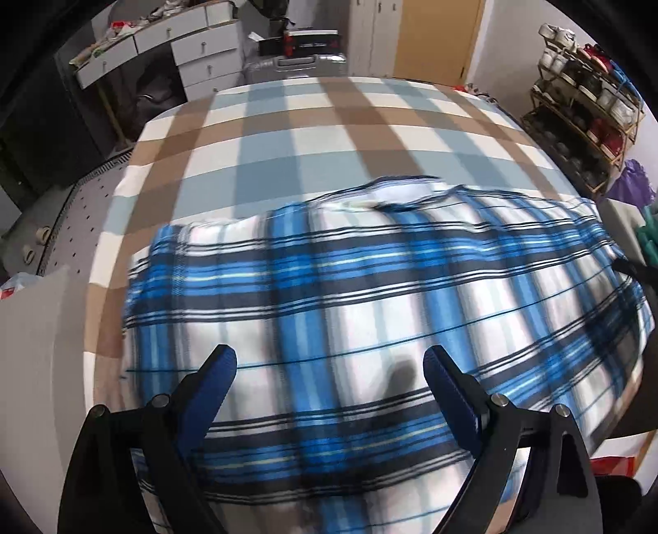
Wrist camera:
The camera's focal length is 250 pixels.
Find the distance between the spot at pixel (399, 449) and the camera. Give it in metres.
0.103 metres
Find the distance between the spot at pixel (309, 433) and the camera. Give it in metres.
0.106 metres
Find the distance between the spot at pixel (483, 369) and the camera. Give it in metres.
0.123 metres
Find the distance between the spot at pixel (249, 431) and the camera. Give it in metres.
0.104 metres
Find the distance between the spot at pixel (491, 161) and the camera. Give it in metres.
0.271 metres
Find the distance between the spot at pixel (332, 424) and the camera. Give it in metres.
0.109 metres
